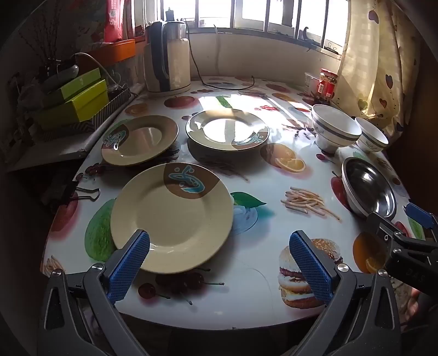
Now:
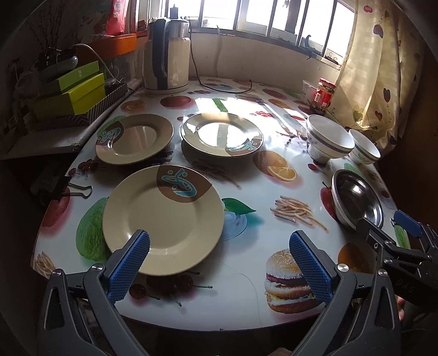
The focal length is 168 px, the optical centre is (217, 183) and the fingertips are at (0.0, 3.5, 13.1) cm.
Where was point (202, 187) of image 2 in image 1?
[209, 183]
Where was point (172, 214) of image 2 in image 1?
[180, 211]
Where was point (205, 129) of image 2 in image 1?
[210, 125]
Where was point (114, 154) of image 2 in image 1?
[119, 156]
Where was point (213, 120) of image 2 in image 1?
[218, 116]
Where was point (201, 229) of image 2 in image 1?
[209, 225]
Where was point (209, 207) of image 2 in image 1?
[217, 202]
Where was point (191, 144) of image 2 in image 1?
[196, 141]
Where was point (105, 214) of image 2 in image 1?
[113, 215]
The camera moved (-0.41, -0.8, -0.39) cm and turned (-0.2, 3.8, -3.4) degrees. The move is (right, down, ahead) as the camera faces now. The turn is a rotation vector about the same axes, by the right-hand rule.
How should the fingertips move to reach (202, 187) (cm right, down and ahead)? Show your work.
In image 1: (209, 183)
Lens distortion: small
Without the rotation = (209, 183) rotated by (0.2, -3.8, 3.4) degrees = (198, 182)
Parallax in y = 182 − 187 = -5 px, too small to triangulate
Estimated depth ≈ 21.6 cm
Right of the camera = (x − centre x) × depth / focal length = (202 − 217) × 21.6 / 168 = -1.9 cm
Down from the camera = (y − centre y) × depth / focal length = (187 − 183) × 21.6 / 168 = 0.5 cm
From the fingertips = (right, down, depth) − fingertips = (-1.9, 0.5, 21.6) − (0.0, 3.5, 13.1) = (-1.9, -3.0, 8.5) cm
Would closing now pinch that exact spot? no
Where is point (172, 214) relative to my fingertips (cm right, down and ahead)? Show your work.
In image 1: (180, 211)
Lens distortion: small
Without the rotation = (180, 211) rotated by (0.2, -3.8, 3.4) degrees = (167, 208)
Parallax in y = 208 − 214 = -6 px, too small to triangulate
Estimated depth ≈ 19.5 cm
Right of the camera ≈ -5.4 cm
Down from the camera ≈ 3.7 cm
From the fingertips = (right, down, depth) − fingertips = (-5.4, 3.7, 19.5) − (0.0, 3.5, 13.1) = (-5.4, 0.2, 6.4) cm
Would closing now pinch that exact spot? no
